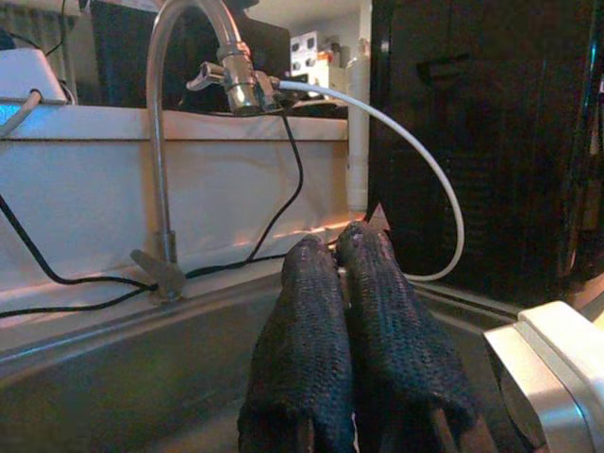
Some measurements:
Q: Judging by depth only, is the surface at 434,234 nearer to the viewer than the surface at 578,232? Answer yes or no.
A: No
Q: Compare the surface at 245,104 with the surface at 521,265: which one is closer to the camera?
A: The closer one is the surface at 245,104.
Q: The surface at 396,408 closer than the surface at 194,225? Answer yes or no.
A: Yes
Q: From the camera, how far is the surface at 192,301 (m)?
A: 0.484 m from the camera.
Q: Let me check the distance from the surface at 578,232 to the surface at 521,265. Measure in m.
A: Approximately 0.070 m.
Q: In three-dimensional space, how far apart are the surface at 194,225 and the surface at 192,301 (m)?
A: The distance is about 0.116 m.
